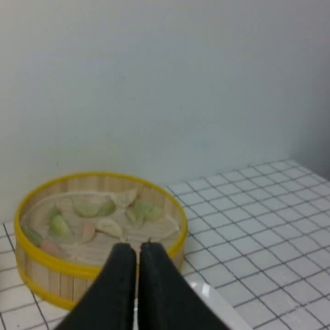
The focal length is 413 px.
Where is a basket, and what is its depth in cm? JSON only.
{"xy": [51, 281], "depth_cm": 54.4}
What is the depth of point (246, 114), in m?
0.89
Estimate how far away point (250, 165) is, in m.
0.98
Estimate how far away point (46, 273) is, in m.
0.54
